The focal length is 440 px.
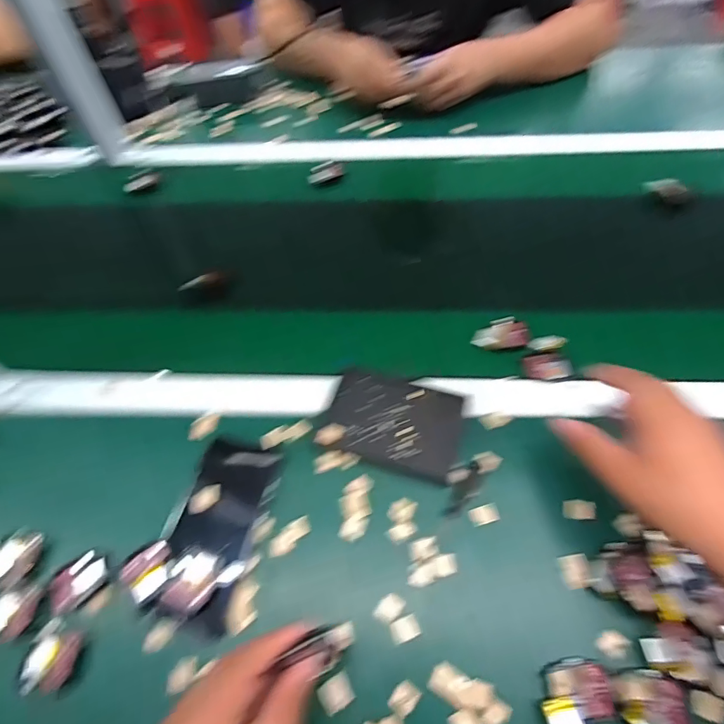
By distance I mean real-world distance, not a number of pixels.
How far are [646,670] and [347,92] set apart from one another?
88.8 centimetres

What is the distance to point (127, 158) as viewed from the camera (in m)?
0.713

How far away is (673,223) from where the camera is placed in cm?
70.0

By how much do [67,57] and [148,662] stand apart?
76.8 centimetres

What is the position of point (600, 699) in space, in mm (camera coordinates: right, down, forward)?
(172, 243, 318)

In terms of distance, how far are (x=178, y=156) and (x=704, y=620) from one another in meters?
0.876

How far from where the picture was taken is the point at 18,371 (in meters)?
0.508

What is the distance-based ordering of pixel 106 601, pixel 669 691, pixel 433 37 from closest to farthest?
pixel 669 691, pixel 106 601, pixel 433 37

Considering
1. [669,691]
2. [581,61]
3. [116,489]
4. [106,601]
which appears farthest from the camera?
[581,61]

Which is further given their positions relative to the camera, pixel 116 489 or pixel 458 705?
pixel 116 489

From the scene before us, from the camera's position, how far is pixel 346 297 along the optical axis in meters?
0.898

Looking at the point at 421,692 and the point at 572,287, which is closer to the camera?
the point at 421,692

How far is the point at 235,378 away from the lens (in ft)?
1.739

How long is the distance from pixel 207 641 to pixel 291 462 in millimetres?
160

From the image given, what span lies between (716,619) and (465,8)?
3.337 feet

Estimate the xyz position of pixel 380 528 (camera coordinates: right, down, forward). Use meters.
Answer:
(0.017, 0.152, 0.401)

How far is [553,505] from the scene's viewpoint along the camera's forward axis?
1.337ft

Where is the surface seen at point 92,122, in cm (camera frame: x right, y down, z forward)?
(-41.6, -37.1, 68.1)

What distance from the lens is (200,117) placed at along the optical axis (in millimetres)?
797

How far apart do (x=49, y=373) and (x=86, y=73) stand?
0.460 meters

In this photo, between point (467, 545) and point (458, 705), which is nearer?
point (458, 705)

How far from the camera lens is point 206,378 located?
52.3 centimetres

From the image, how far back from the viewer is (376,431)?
43.4 cm
